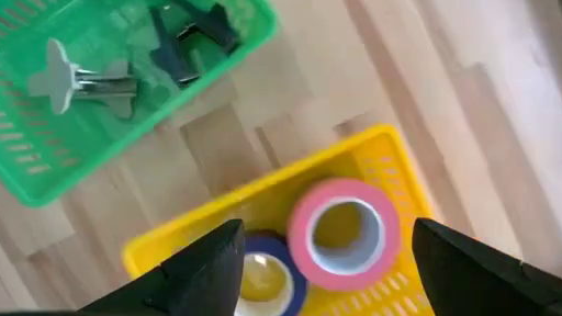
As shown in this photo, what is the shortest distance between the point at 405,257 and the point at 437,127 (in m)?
0.091

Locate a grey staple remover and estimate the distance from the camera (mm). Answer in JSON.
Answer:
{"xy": [72, 80], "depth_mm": 182}

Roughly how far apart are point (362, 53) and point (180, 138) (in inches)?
5.21

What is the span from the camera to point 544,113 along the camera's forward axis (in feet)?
0.798

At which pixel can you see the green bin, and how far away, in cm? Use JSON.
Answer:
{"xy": [74, 127], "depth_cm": 22.8}

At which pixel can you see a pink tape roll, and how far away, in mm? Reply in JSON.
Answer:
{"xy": [344, 234], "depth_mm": 233}

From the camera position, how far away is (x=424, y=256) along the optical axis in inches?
3.73

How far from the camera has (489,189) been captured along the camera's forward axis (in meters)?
0.243

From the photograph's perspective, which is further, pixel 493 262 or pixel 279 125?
pixel 279 125

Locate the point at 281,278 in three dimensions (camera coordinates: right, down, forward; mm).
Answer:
(1, 77, 225)

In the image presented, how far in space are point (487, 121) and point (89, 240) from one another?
0.281 m

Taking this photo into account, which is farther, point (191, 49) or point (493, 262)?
point (191, 49)

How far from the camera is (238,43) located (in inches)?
8.25

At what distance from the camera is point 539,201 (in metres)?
0.245

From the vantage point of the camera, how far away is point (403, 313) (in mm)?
203

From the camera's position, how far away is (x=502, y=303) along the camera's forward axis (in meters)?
0.064

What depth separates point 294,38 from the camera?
9.22 inches

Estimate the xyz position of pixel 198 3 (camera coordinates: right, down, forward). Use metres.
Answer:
(-0.052, -0.096, 0.228)

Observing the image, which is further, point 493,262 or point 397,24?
point 397,24

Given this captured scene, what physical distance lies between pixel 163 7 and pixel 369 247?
0.186 metres
